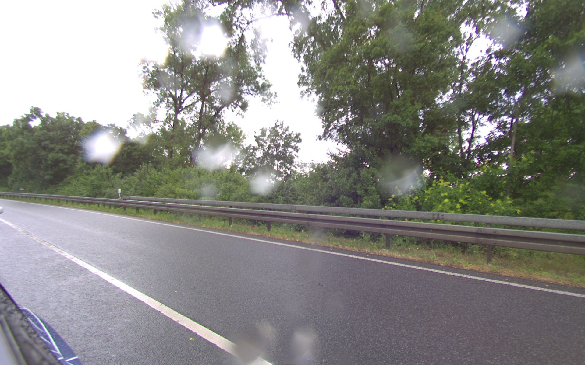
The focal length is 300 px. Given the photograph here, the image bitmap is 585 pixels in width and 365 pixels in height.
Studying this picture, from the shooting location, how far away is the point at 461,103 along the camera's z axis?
9.47 metres

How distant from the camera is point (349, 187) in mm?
9570

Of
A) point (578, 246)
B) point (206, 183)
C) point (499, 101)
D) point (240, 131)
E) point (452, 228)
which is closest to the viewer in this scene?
point (578, 246)

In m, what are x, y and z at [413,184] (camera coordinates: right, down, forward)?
(3.93, 0.10, 9.49)

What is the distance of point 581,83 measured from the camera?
7.16 m

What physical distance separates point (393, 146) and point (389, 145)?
0.78ft

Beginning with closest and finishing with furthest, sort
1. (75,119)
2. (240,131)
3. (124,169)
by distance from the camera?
1. (124,169)
2. (75,119)
3. (240,131)

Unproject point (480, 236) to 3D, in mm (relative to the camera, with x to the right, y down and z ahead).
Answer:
(3553, 990, 5597)

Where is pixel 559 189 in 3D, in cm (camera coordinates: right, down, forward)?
(677, 19, 759)

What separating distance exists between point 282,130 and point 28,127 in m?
31.4

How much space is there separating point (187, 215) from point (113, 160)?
2057cm

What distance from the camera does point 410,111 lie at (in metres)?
8.86

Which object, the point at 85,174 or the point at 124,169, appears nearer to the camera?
the point at 85,174

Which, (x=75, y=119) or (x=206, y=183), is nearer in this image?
(x=206, y=183)

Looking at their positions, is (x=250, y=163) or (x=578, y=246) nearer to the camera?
(x=578, y=246)

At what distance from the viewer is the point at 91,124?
38226 mm

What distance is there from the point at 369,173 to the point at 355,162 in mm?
862

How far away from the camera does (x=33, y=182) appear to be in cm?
4639

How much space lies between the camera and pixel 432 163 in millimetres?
12258

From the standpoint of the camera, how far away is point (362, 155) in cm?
1157

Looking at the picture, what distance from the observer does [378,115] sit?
10919 mm

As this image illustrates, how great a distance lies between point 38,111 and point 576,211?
47.8m

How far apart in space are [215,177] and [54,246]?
28.6 feet
